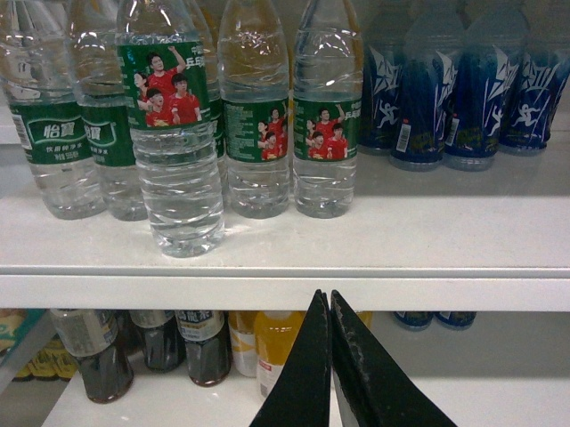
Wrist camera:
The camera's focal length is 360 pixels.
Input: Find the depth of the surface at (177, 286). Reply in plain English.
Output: 289mm.
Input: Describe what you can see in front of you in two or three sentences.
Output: White shelves hold rows of drinks, with clear water bottles with green labels on the upper shelf and blue bottles to their right. Below are dark bottles and some with orange or yellow contents. A dark, pointed gripper reaches up from the bottom of the view.
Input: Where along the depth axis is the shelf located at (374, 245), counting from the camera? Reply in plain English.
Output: About 321mm.
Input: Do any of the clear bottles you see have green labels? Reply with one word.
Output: Yes
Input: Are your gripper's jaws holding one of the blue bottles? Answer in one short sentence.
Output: No, they aren't holding a blue bottle.
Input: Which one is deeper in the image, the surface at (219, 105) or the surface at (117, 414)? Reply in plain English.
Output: The surface at (117, 414) is further away.
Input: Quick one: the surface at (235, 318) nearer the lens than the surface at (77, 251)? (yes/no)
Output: no
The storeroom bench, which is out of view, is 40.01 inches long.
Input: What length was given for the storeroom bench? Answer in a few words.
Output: 40.01 inches
